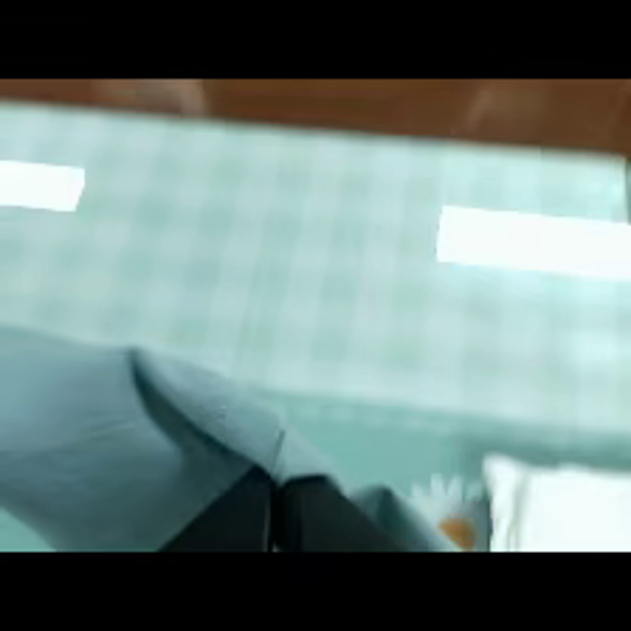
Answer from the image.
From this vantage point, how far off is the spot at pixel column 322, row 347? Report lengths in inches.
Approximately 28.2 in.

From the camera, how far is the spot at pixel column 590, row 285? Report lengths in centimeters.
Roughly 73.5 cm.

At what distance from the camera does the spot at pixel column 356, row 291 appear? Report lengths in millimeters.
The depth is 745 mm.

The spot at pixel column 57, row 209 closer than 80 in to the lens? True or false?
true

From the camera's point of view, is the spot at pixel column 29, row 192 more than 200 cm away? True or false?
false

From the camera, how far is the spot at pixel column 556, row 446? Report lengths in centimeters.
65.4 cm, roughly.

